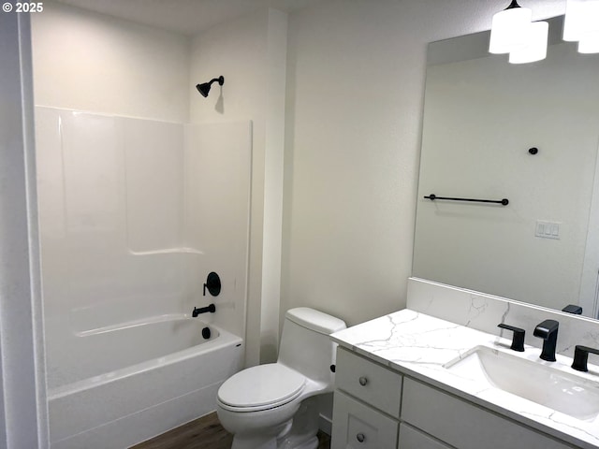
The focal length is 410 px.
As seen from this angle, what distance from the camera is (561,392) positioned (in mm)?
1352

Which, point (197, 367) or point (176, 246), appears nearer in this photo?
point (197, 367)

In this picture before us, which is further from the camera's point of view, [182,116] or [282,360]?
[182,116]

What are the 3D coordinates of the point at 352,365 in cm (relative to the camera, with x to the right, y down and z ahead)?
(20, 53, 154)

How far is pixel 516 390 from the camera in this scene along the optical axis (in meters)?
1.46

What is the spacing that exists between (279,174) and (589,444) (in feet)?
6.63

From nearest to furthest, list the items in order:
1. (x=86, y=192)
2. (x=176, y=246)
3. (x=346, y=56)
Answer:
1. (x=346, y=56)
2. (x=86, y=192)
3. (x=176, y=246)

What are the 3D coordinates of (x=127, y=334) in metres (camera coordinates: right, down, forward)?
(-1.23, 0.79, 2.90)

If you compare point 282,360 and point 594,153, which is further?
point 282,360

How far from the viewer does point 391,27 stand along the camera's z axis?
2008 mm

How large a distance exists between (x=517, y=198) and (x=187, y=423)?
2.21 m

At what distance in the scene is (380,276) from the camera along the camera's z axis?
214cm

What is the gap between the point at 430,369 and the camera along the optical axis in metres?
1.35

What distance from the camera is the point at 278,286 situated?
2729mm

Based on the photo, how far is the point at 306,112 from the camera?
2451 mm

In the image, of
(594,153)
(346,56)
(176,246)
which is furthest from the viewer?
(176,246)

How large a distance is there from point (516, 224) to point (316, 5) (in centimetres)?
164

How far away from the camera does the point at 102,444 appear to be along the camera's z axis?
2156mm

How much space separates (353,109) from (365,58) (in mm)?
266

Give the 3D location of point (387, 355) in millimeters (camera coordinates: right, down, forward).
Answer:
(310, 466, 1437)

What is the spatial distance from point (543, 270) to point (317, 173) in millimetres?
1280

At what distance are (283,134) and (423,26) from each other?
3.42 feet

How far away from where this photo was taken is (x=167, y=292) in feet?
10.3
